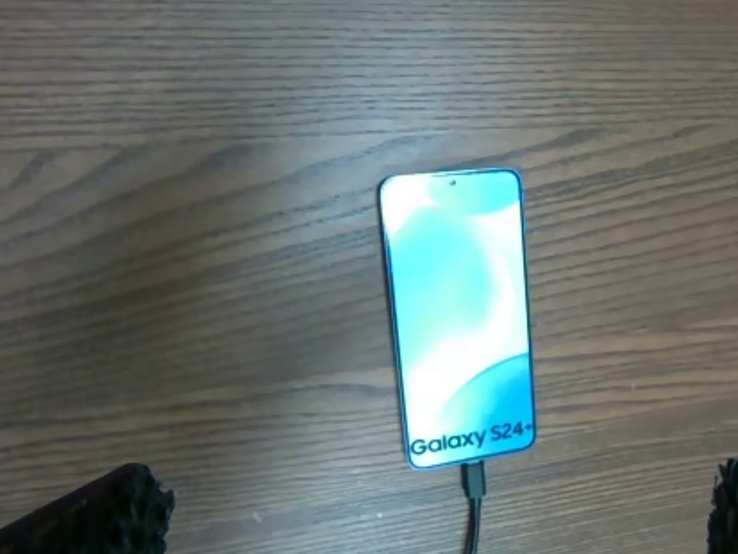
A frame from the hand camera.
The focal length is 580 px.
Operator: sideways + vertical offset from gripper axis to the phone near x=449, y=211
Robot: right by 3 mm and down by 23 mm
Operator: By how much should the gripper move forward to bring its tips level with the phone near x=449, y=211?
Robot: approx. 217 mm
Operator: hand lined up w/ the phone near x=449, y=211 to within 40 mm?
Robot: yes
